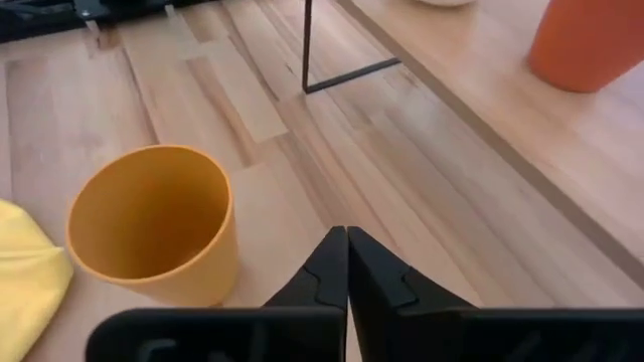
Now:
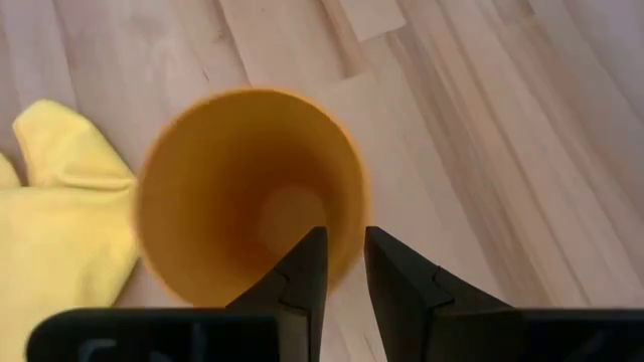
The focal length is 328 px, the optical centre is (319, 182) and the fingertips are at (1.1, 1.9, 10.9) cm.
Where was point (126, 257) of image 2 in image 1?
[36, 319]
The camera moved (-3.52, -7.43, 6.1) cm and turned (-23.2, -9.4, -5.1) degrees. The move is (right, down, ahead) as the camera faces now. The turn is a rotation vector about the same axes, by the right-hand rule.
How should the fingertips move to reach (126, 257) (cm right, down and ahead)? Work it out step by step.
In image 1: (36, 319)
Lens distortion: small
Corrected for the turn = (36, 319) rotated by (23.2, 9.4, 5.1) degrees = (128, 153)
Disparity in y = 153 − 257 = -104 px
Pixels from centre = 153 − 182 = -29 px
Depth = (focal length × move down − pixels from centre × move ahead) / disparity = (328 × (-7.43) − (-29) × 6.1) / (-104) = (-2437.04 − (-176.9)) / (-104) = -2260.14 / (-104) = 21.7 cm
Right of the camera = (x − centre x) × depth / focal length = (126 − 319) × 21.7 / 328 = -12.8 cm
Down from the camera = (y − centre y) × depth / focal length = (257 − 182) × 21.7 / 328 = 5.0 cm
Offset = (right, down, depth) − fingertips = (-12.8, 5.0, 21.7) − (1.1, 1.9, 10.9) = (-13.9, 3.1, 10.8) cm
Between the fingers? no
